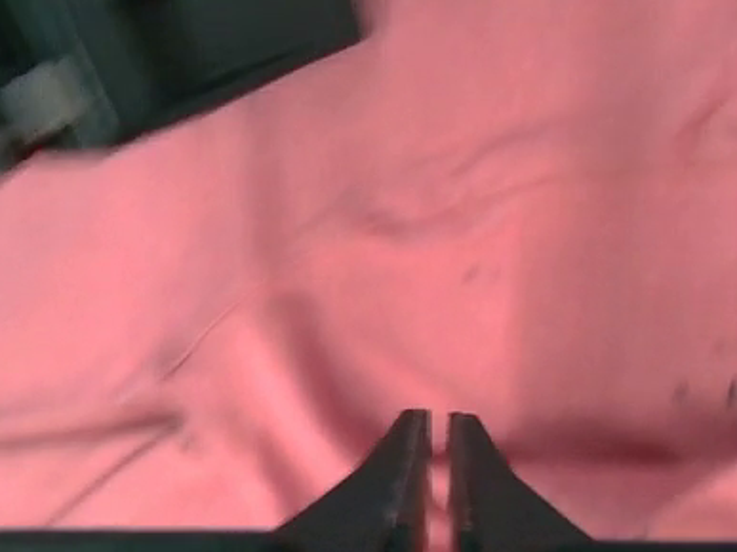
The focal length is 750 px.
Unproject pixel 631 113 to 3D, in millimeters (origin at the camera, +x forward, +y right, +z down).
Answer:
(186, 66, -41)

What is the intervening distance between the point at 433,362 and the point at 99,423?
0.451 ft

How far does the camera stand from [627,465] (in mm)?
197

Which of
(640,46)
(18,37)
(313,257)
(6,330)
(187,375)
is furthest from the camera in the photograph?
(6,330)

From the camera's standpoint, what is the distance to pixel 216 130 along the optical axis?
0.796 ft

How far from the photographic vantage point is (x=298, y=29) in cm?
17.7

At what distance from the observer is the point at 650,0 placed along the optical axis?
181mm

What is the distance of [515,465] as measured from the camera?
212 mm

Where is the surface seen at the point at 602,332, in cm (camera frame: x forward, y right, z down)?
(19.6, 6.3, 1.5)

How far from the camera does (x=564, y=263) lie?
0.20m

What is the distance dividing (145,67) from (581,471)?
0.490ft

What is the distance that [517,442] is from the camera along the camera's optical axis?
21.1 centimetres

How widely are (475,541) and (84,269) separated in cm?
22.9

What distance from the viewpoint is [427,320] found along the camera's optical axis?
0.22 m

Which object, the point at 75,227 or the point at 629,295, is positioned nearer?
the point at 629,295

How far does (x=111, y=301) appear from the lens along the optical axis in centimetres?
27.3

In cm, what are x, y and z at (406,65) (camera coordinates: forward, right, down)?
(21.2, 1.1, -5.8)

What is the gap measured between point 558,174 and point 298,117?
80mm

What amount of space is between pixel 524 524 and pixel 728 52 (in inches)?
5.50

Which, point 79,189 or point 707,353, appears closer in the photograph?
point 707,353

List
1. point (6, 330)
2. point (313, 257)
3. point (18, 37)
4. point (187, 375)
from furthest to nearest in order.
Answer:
point (6, 330)
point (187, 375)
point (313, 257)
point (18, 37)

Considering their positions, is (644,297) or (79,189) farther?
(79,189)

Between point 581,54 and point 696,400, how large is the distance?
0.310 ft
